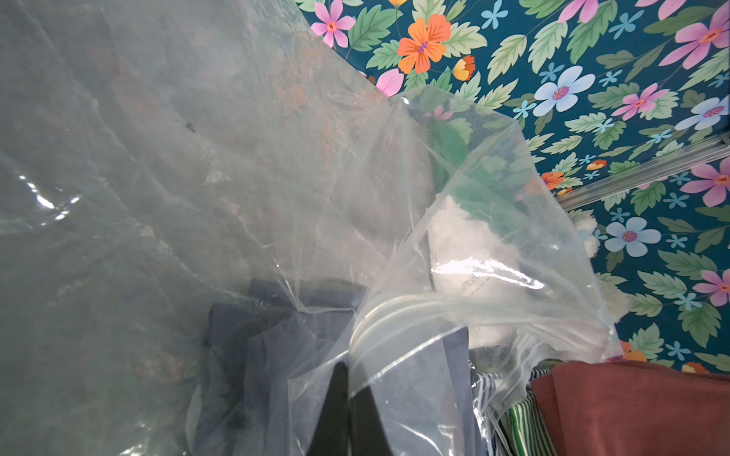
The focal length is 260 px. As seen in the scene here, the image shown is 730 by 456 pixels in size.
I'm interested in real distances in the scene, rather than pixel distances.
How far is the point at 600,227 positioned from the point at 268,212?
818 millimetres

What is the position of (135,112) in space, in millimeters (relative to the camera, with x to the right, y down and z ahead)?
(-146, -73, 169)

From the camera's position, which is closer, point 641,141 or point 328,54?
point 328,54

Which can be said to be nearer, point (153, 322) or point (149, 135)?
point (153, 322)

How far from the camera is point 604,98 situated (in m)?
0.45

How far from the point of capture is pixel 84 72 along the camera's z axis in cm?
15.8

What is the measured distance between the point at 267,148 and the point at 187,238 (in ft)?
0.33

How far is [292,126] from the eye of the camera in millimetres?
256

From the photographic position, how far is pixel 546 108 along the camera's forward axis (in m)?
0.47

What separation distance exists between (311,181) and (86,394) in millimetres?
192

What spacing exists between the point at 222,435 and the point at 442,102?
484 mm

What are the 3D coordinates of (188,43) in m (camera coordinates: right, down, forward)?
(-0.139, -0.145, 0.212)

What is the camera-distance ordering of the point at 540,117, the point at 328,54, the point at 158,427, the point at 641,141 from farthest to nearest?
1. the point at 641,141
2. the point at 540,117
3. the point at 328,54
4. the point at 158,427

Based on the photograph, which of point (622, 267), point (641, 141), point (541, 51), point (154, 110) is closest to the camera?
point (154, 110)

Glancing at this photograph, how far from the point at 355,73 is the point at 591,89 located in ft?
1.35

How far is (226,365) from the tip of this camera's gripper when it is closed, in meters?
0.10

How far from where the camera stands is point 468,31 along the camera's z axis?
1.182 feet

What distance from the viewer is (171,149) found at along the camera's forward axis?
176 mm

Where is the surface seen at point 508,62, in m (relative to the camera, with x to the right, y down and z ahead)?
(0.240, -0.244, 0.397)

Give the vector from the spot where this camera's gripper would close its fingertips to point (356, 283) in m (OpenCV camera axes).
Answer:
(0.001, -0.002, 0.146)

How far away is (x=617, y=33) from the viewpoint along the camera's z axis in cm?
36.3

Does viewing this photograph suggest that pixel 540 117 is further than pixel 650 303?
No

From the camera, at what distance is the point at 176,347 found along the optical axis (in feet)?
0.47

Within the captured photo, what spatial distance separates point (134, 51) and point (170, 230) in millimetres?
128

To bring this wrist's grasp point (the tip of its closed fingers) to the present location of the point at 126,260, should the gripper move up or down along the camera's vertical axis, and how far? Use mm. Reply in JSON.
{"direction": "up", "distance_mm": 34}

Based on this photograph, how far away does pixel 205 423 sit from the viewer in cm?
14.1

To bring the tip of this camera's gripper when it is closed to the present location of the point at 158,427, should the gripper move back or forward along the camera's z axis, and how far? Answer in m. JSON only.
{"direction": "forward", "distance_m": 0.034}
